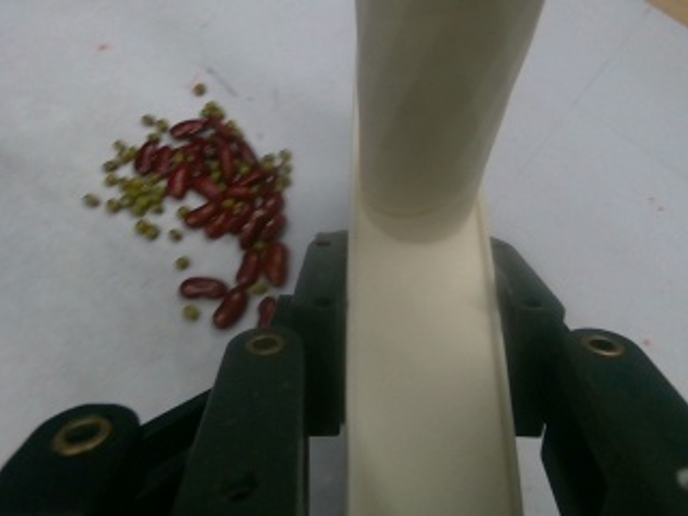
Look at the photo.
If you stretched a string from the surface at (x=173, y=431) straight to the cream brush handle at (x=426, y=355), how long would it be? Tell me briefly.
0.042 metres

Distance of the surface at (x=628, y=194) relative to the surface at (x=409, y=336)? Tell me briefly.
Looks like 0.202 metres.

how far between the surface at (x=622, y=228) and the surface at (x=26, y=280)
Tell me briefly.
Estimated: 0.246 metres.

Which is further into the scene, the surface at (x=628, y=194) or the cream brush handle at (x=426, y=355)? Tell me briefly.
I'd go with the surface at (x=628, y=194).

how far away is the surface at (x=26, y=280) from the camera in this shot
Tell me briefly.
Approximately 0.158 metres.

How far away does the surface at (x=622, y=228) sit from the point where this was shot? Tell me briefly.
About 0.217 metres.

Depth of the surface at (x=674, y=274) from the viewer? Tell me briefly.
Roughly 0.209 metres from the viewpoint.

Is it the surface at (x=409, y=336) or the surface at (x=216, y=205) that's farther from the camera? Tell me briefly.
The surface at (x=216, y=205) is more distant.

